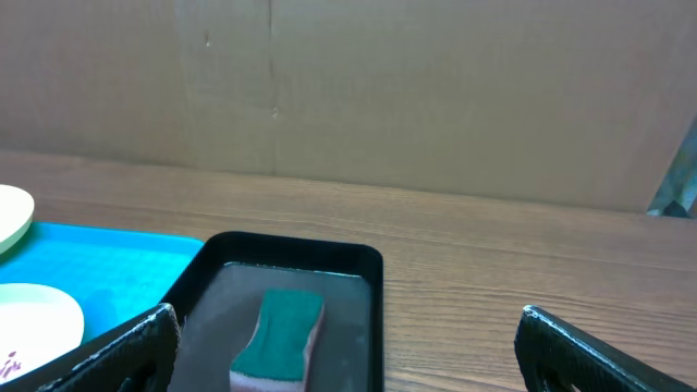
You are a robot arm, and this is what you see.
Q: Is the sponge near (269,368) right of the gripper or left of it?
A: left
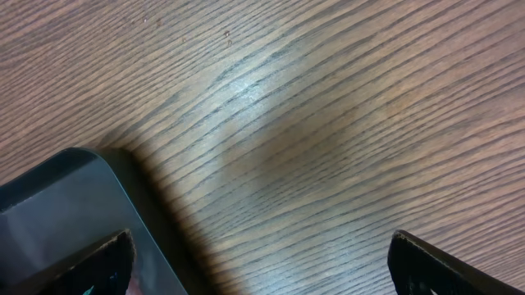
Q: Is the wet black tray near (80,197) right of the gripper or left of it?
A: left
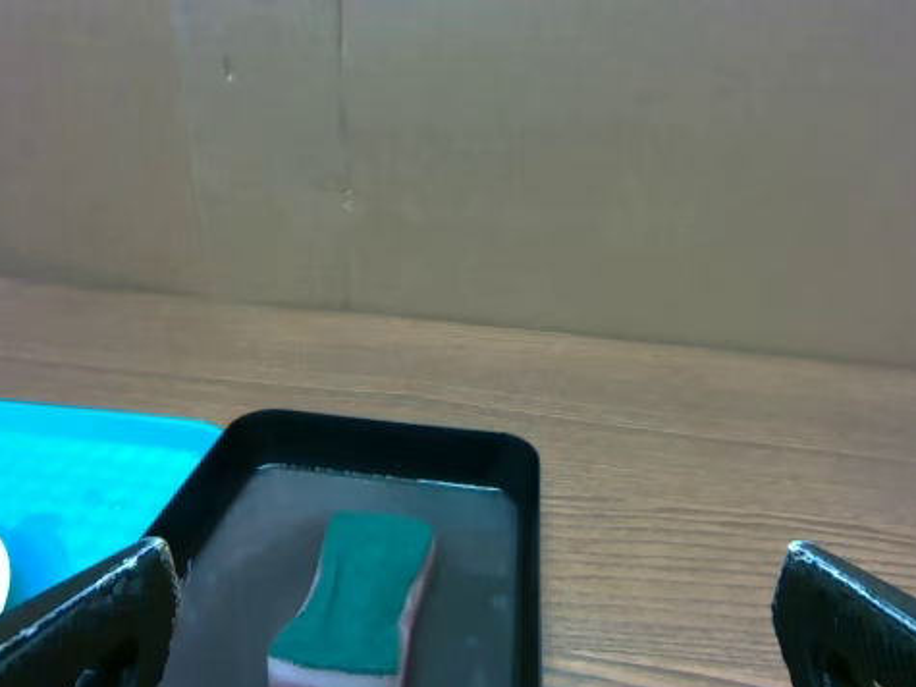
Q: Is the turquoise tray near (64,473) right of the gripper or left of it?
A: left
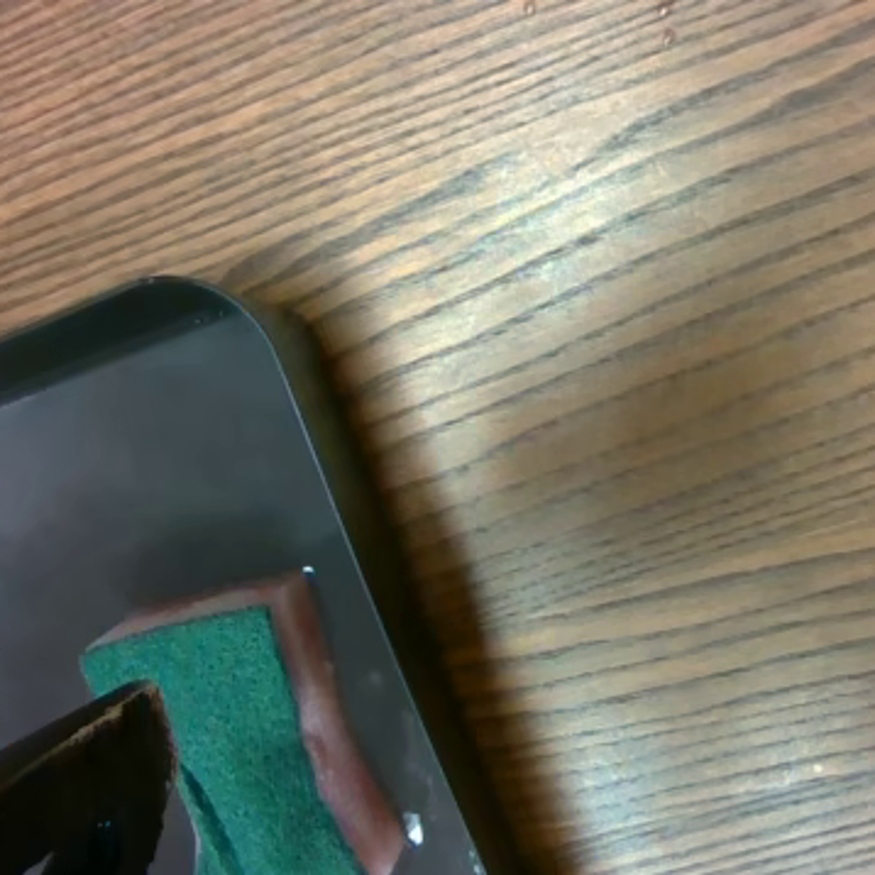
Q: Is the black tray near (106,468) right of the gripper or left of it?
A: left
